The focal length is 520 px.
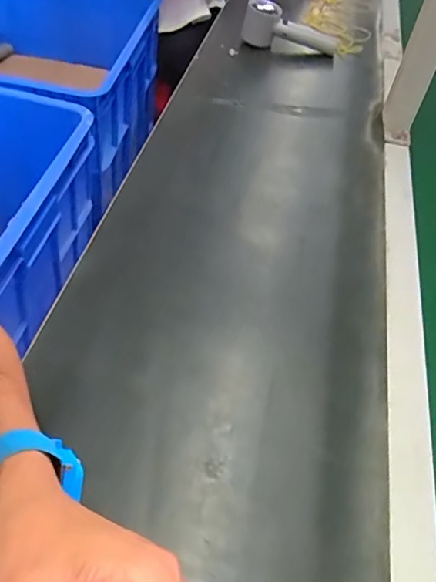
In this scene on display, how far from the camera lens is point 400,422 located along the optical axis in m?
0.413

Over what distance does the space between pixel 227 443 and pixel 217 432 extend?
1.2 centimetres

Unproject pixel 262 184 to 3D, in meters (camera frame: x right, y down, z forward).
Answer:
(0.053, -0.128, 0.627)

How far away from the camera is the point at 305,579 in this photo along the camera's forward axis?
0.343m

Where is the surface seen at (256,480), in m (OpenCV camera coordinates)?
(0.029, 0.140, 0.383)

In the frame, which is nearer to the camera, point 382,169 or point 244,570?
point 244,570

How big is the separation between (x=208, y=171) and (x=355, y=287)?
23.7cm

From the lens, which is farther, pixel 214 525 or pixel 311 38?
pixel 311 38

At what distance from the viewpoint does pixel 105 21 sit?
121.7 cm

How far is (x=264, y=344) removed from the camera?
48.0 centimetres

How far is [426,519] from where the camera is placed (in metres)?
0.359

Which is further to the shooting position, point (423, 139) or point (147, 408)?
point (423, 139)

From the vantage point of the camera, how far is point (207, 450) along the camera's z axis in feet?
1.299

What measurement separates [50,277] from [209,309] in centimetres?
37.6

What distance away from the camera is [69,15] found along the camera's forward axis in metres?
1.244

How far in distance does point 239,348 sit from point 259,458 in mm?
109

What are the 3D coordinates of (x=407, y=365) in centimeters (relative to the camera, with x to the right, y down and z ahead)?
(16.5, 6.5, 45.4)

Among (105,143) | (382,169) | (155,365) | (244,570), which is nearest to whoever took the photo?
(244,570)

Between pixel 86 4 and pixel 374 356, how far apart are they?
3.764ft

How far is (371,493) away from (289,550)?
0.073 metres

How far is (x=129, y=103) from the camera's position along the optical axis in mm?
1063

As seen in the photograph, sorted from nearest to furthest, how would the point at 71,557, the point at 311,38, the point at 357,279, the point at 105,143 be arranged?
the point at 71,557 < the point at 357,279 < the point at 311,38 < the point at 105,143

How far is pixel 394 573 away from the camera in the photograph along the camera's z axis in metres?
0.342
